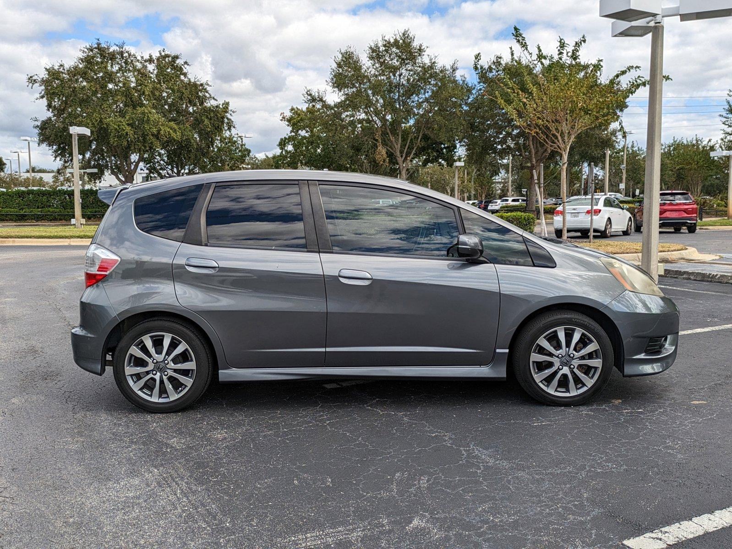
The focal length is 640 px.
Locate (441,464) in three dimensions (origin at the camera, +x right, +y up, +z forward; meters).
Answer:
(0.44, -1.09, 3.67)

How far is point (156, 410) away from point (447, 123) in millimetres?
33110

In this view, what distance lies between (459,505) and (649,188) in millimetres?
9062

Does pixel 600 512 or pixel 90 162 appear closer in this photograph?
pixel 600 512

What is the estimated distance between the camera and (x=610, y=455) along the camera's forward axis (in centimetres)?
379

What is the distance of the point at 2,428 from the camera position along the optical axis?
4.30 metres

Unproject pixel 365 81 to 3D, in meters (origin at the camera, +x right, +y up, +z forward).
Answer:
(-0.04, 10.34, 34.03)

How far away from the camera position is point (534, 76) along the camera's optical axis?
99.6 ft

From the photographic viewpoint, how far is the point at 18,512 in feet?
10.3

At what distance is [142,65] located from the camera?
40.4m

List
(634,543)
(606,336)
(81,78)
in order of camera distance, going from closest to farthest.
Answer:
(634,543) < (606,336) < (81,78)

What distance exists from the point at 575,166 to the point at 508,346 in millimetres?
58101

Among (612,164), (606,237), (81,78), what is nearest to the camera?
(606,237)

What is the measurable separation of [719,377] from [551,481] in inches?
108

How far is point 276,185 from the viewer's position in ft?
15.3

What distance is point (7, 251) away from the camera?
18188 millimetres

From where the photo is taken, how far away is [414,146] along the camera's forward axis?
123 feet

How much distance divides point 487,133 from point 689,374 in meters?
34.5

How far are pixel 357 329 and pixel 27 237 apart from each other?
21741mm

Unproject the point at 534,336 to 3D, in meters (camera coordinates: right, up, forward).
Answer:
(1.20, -0.44, 4.52)

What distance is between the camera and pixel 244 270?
4438 millimetres

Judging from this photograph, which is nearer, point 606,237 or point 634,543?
point 634,543

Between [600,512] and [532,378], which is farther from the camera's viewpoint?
[532,378]
